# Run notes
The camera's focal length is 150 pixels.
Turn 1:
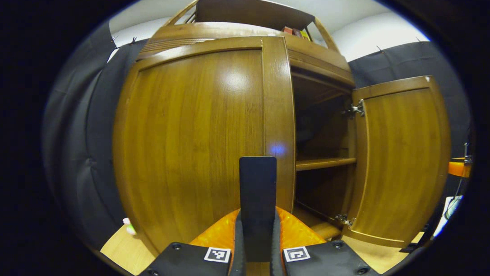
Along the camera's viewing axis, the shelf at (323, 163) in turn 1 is 0.287 m out.
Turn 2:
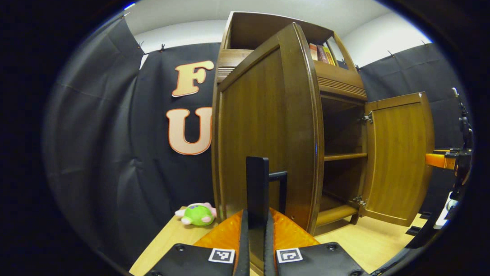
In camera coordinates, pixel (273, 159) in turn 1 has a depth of 0.107 m.
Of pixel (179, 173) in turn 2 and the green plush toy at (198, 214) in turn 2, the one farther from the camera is pixel (179, 173) in turn 2.
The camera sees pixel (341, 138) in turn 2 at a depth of 0.582 m.
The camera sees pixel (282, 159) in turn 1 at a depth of 0.142 m.
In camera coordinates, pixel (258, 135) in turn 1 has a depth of 0.154 m.
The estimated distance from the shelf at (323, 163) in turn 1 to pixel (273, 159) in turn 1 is 0.241 m.
